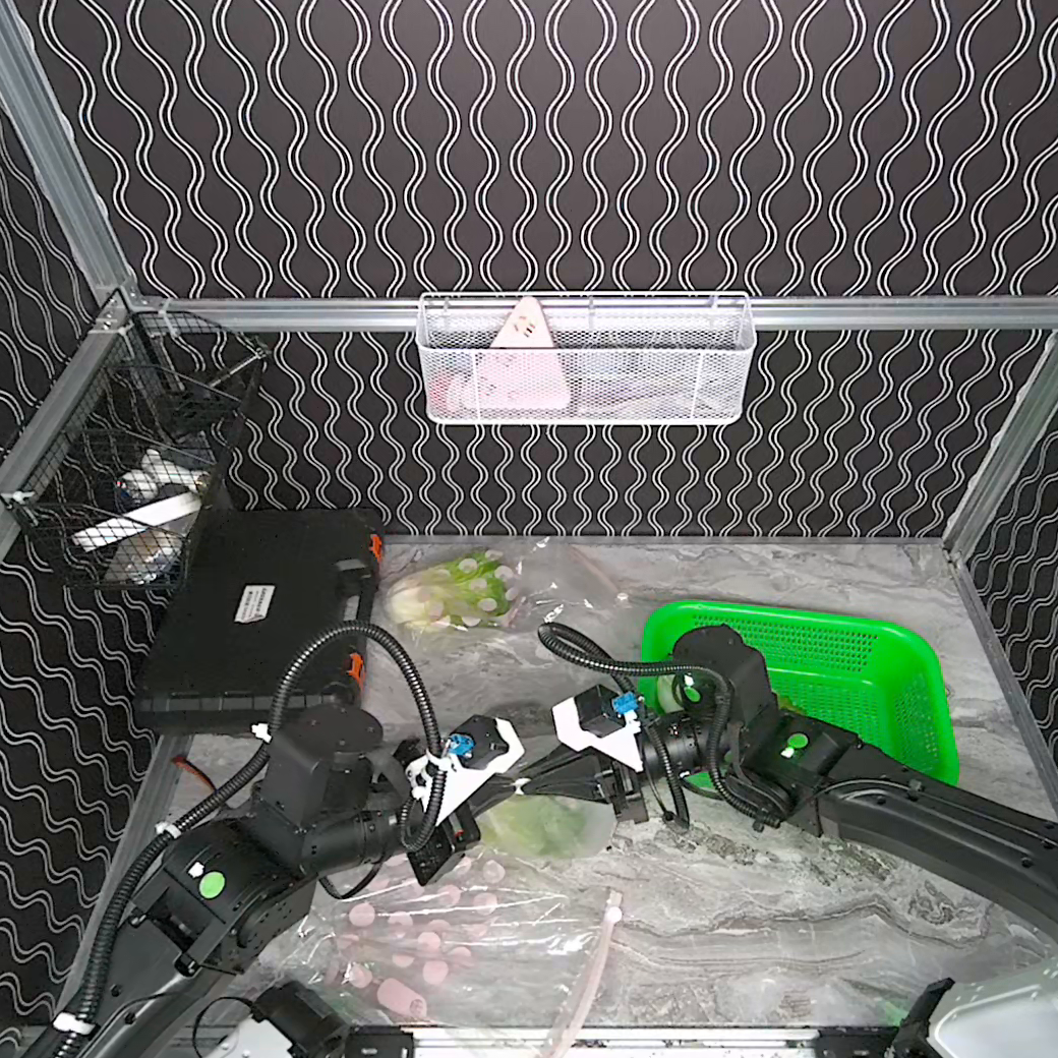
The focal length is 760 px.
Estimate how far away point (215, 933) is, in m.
0.447
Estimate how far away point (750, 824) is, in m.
0.932
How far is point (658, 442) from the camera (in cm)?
114.0
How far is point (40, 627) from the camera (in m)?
0.805
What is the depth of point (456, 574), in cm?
107.4
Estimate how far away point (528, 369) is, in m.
0.881
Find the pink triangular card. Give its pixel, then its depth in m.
(523, 368), 0.882 m
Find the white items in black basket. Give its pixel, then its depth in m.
(158, 501), 0.767 m
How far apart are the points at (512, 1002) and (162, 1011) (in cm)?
43.4
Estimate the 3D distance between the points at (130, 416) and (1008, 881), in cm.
108.2
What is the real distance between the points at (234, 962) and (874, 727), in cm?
83.8
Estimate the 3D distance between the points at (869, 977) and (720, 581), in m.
0.584
